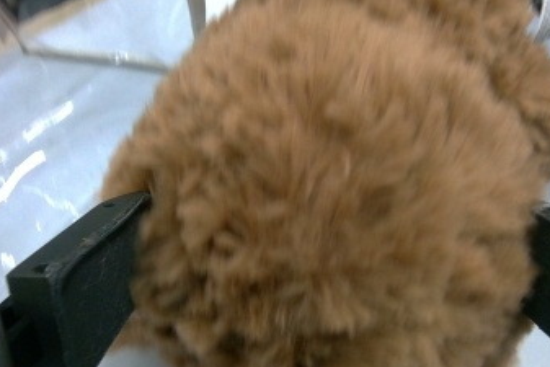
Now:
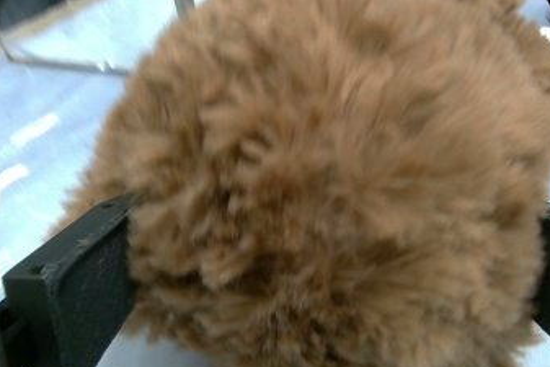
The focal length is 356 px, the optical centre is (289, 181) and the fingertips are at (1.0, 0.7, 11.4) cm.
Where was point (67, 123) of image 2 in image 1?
[82, 112]
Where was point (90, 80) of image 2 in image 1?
[103, 72]
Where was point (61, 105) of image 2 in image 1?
[74, 96]
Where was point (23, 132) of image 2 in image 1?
[41, 121]
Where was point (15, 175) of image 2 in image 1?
[35, 162]
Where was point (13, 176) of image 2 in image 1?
[33, 163]
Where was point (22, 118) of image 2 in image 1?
[37, 108]
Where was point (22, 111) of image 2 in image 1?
[37, 102]
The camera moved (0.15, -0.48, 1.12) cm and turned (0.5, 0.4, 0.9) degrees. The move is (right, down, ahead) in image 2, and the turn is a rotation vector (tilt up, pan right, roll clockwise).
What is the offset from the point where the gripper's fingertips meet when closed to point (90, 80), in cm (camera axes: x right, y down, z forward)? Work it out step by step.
In image 1: (103, 72)
Lens distortion: small
Corrected for the turn = (103, 72) rotated by (-0.5, -0.4, -0.9) degrees = (99, 78)
Disparity in x = 99 − 90 = 9 px, too small to triangulate
Estimated depth ≈ 29.0 cm
Right of the camera ≈ -16.4 cm
Down from the camera ≈ -8.3 cm
Offset = (right, down, depth) − fingertips = (-16.4, -8.3, 29.0) − (1.0, 0.7, 11.4) = (-17.4, -9.0, 17.6) cm
Between the fingers? no
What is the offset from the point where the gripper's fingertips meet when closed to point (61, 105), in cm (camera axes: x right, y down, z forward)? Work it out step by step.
In image 1: (74, 96)
Lens distortion: small
Corrected for the turn = (74, 96) rotated by (-0.5, -0.4, -0.9) degrees = (70, 102)
Disparity in x = 70 − 61 = 9 px, too small to triangulate
Estimated depth ≈ 26.5 cm
Right of the camera ≈ -17.2 cm
Down from the camera ≈ -5.7 cm
Offset = (right, down, depth) − fingertips = (-17.2, -5.7, 26.5) − (1.0, 0.7, 11.4) = (-18.2, -6.4, 15.1) cm
Between the fingers? no
